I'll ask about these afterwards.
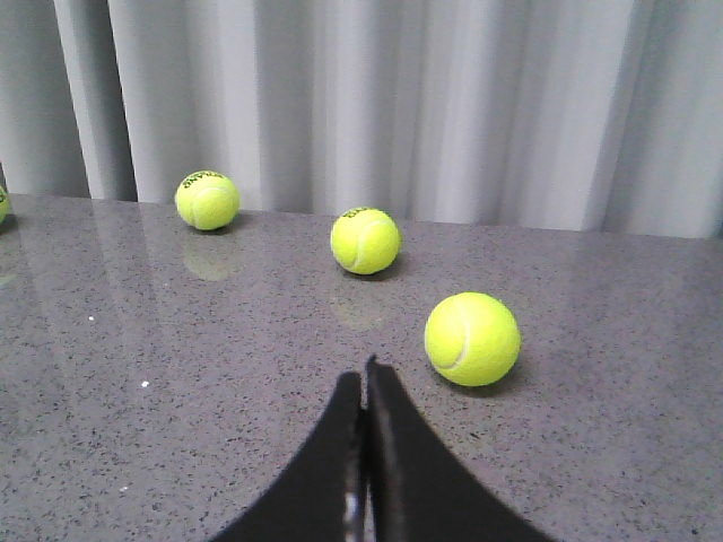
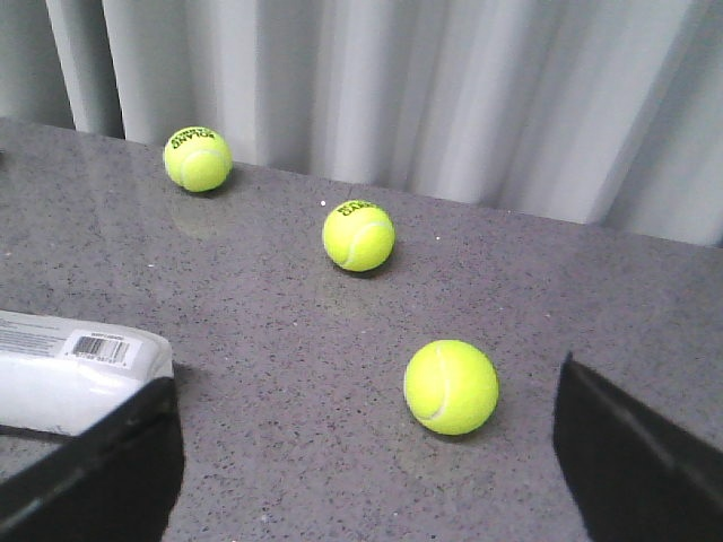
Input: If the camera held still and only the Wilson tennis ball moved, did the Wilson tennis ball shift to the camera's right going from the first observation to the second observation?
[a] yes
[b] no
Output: a
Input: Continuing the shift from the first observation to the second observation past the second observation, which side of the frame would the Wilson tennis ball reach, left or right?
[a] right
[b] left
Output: a
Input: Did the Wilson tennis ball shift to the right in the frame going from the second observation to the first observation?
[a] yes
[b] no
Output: b
